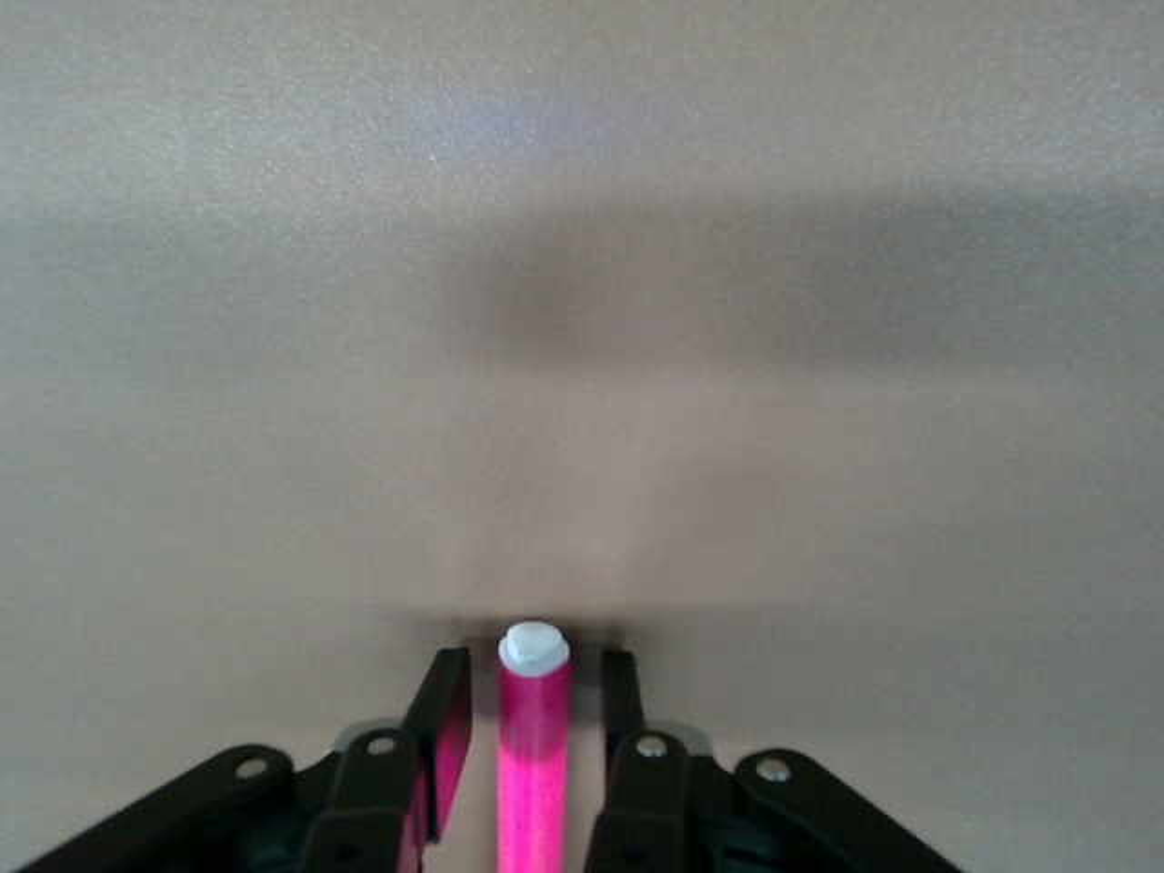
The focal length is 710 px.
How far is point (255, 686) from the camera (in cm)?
16.6
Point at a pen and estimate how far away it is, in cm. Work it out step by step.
Location: (535, 746)
Endpoints: (499, 747), (568, 748)
Apparent span = sqrt((568 - 499)^2 + (748 - 747)^2) = 69 px
Physical span ≈ 1.4 cm
Distance = focal length * physical span / apparent span = 710 * 1.4 / 69 = 14.4 cm
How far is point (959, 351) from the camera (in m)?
0.131
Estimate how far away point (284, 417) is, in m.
0.144
